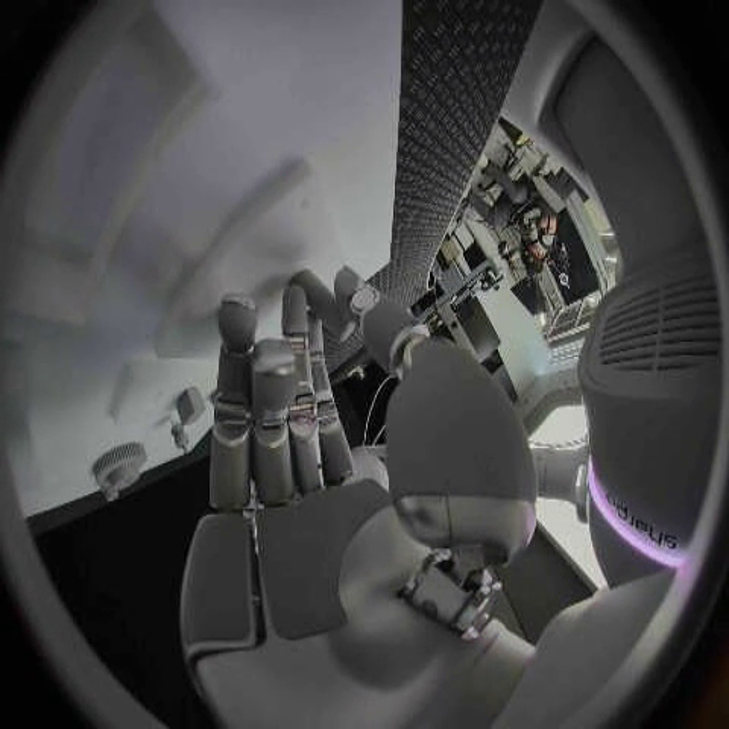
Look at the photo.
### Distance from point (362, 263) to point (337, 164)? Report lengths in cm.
10.8

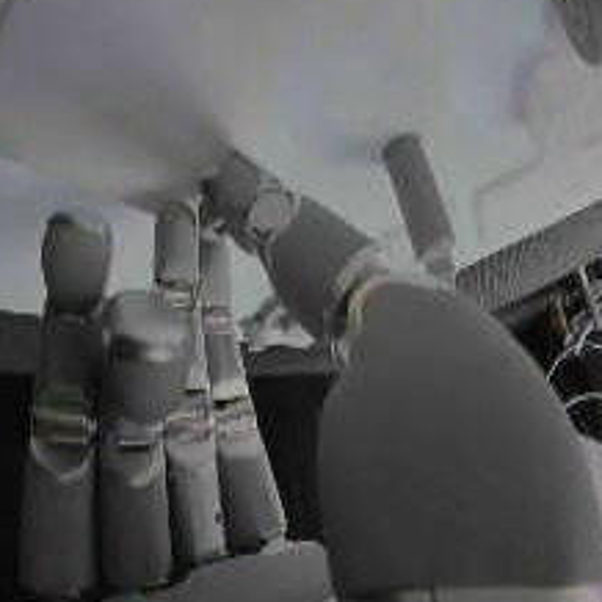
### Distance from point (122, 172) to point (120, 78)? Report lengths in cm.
3.2

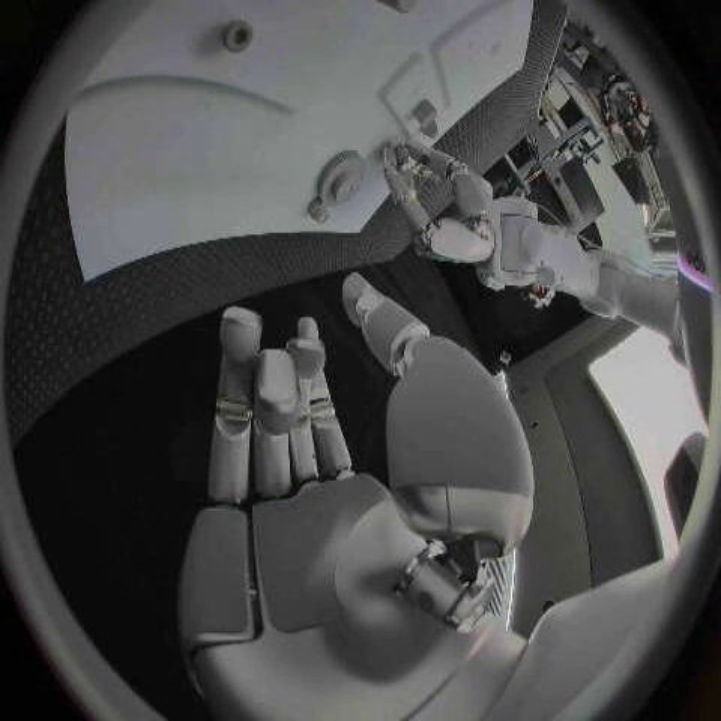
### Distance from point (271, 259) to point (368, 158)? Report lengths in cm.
16.5

